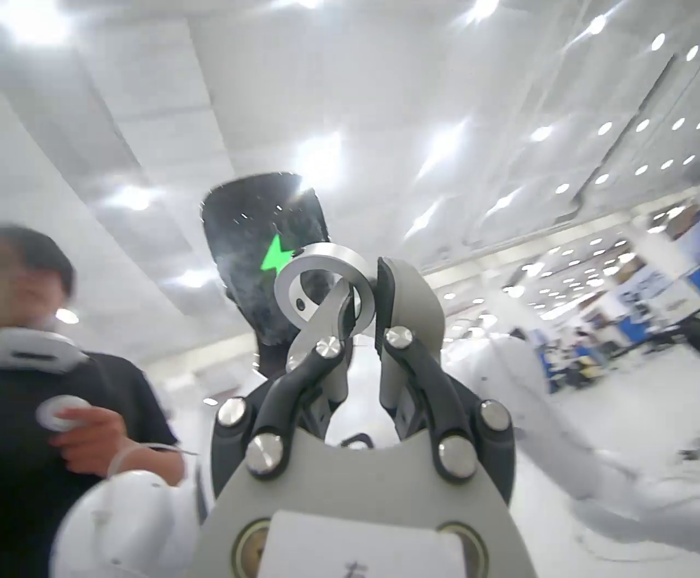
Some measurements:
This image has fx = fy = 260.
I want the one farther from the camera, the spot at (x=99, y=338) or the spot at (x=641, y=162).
The spot at (x=641, y=162).
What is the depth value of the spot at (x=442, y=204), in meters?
Roughly 4.44m.
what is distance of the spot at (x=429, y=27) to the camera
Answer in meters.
Around 2.56m.
